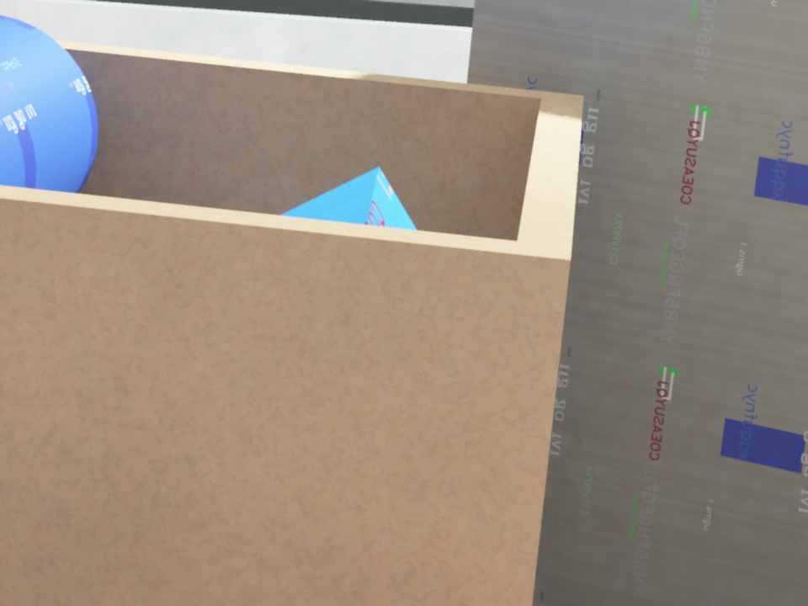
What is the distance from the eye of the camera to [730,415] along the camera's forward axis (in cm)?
76.9

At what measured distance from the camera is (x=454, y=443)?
1.871 ft

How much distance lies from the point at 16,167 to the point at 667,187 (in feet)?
0.701

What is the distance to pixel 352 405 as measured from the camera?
570mm

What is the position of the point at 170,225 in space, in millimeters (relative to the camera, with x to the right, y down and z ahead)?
(-50, -16, 563)

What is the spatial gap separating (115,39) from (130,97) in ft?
4.070

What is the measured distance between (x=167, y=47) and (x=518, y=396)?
1445 mm

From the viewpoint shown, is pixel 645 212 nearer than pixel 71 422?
No

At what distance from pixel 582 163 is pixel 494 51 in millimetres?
42

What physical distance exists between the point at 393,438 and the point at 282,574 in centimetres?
4.0

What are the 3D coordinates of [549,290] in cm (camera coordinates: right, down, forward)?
(3.1, -0.3, 56.0)

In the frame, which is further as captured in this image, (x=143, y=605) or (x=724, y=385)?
(x=724, y=385)

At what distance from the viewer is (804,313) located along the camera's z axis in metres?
0.753

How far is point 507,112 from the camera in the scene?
742 mm

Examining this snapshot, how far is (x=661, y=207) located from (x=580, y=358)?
53mm

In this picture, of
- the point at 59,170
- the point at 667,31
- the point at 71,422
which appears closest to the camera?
the point at 71,422

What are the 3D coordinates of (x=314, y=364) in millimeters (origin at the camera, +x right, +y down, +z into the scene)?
(-19, 13, 568)

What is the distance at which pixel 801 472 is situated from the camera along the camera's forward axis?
2.502 ft

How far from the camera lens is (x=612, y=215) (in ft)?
2.533

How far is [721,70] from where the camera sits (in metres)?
0.749

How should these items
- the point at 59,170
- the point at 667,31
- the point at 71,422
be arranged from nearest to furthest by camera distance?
the point at 71,422
the point at 59,170
the point at 667,31

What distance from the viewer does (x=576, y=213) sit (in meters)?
0.777
